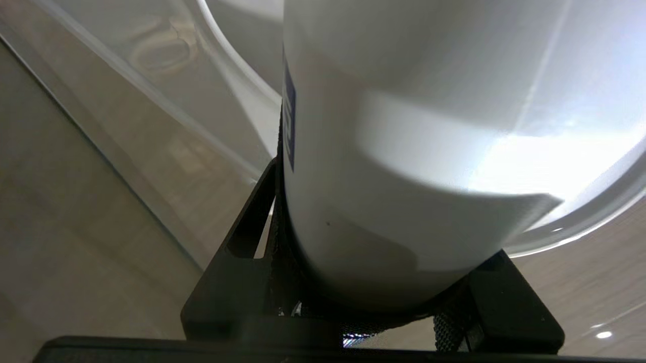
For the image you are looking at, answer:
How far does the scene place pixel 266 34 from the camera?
0.808ft

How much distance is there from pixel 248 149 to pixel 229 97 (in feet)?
0.14

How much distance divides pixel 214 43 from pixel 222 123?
6.0 cm

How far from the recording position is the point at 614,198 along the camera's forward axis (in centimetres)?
21.4

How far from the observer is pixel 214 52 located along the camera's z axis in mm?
245

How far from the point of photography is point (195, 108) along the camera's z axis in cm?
25.9

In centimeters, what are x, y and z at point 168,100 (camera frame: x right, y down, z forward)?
(-12.4, -6.6, 26.1)

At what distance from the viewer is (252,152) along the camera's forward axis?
0.869 ft

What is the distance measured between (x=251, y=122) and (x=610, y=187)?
0.860ft

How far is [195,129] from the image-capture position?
0.870 feet

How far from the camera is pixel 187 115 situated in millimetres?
262

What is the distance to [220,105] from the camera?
25.5cm

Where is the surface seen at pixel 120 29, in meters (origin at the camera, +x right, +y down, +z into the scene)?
(-0.159, -0.120, 0.253)

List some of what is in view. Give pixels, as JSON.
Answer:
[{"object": "bottle", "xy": [429, 152]}]
